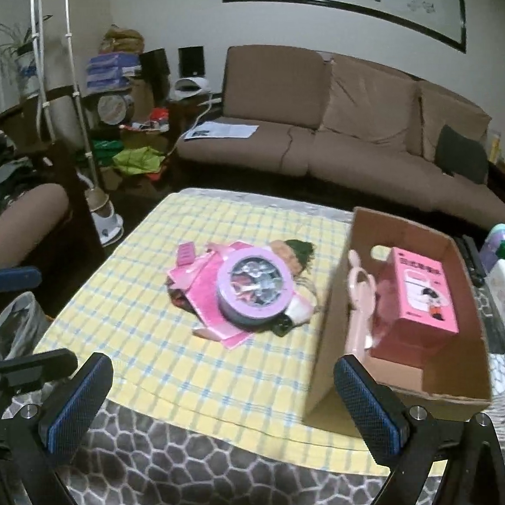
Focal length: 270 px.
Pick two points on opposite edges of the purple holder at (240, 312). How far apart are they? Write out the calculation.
Physical size ≈ 11.1 cm
Edges: (217, 291), (293, 281)
Apparent size = √((293 - 217)² + (291 - 281)²) = 77 px
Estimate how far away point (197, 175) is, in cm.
121.3
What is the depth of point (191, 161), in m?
1.14
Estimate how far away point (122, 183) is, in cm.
151.4
